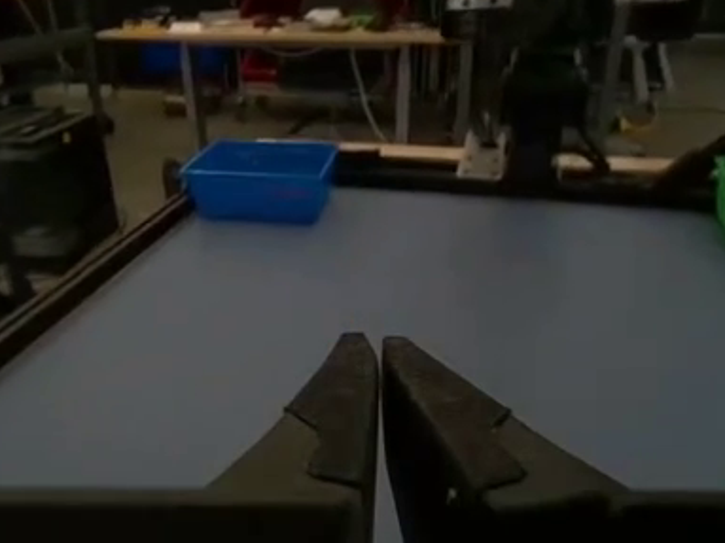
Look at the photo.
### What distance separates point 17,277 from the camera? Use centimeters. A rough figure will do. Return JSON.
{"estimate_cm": 197}

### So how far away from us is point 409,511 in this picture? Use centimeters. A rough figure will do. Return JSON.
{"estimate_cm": 9}

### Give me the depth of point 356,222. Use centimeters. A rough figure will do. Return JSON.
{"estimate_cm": 64}

